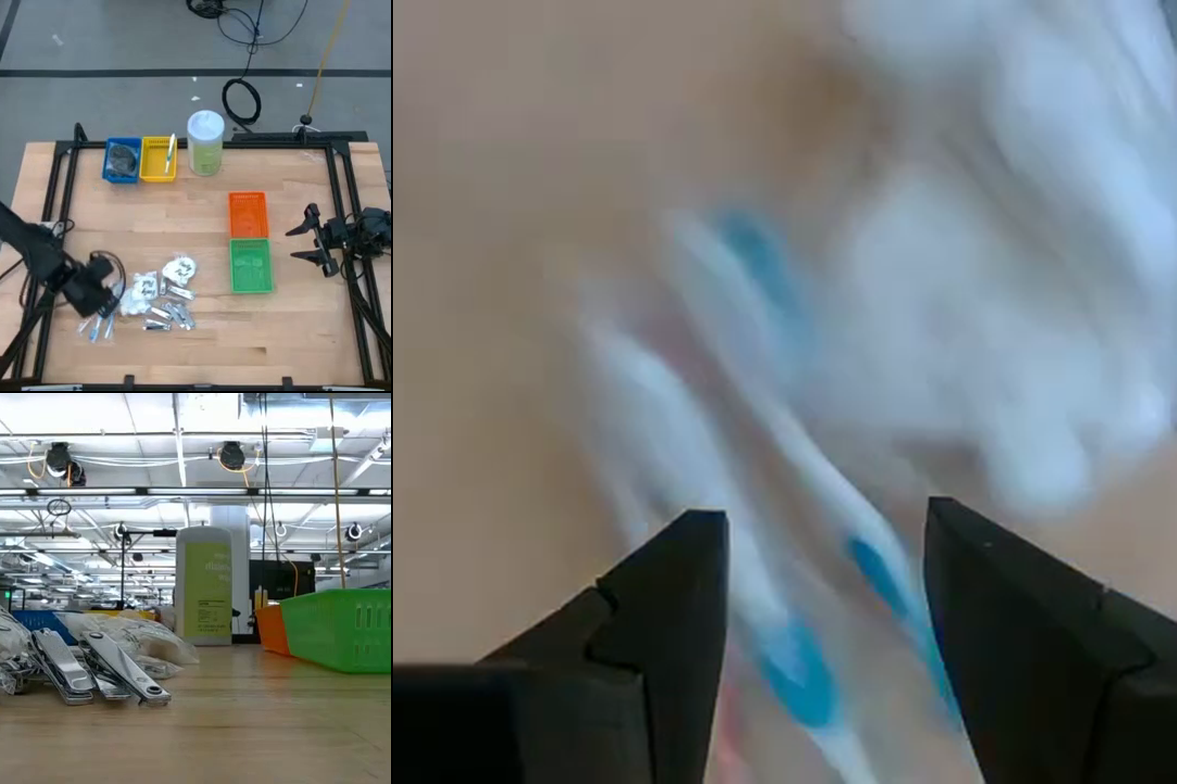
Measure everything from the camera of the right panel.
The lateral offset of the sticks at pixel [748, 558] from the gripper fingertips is 0.5 in left.
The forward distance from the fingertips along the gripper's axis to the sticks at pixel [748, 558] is 1.9 in.
